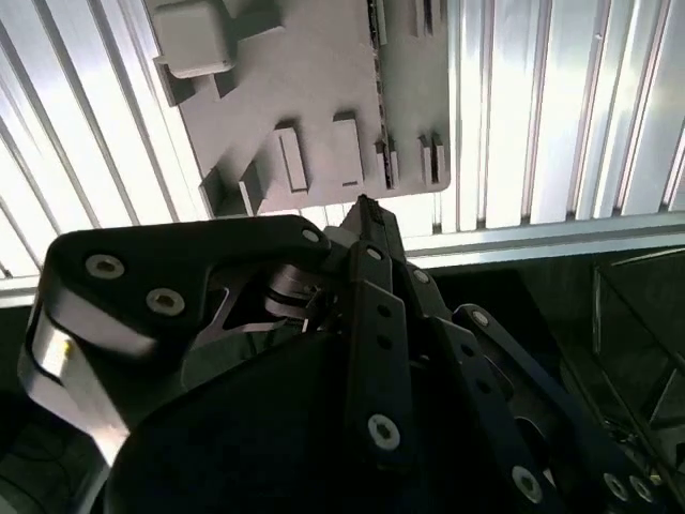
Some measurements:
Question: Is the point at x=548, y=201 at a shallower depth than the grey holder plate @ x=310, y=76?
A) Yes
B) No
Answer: B) No

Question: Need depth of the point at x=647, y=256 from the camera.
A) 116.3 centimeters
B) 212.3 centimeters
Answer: A) 116.3 centimeters

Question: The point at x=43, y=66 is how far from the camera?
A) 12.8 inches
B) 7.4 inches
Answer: A) 12.8 inches

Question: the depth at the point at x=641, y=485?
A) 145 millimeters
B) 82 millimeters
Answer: B) 82 millimeters

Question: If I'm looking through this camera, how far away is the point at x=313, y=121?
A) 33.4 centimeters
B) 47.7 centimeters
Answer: A) 33.4 centimeters

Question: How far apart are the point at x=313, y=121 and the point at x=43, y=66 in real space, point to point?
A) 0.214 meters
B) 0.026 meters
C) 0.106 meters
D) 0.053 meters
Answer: A) 0.214 meters

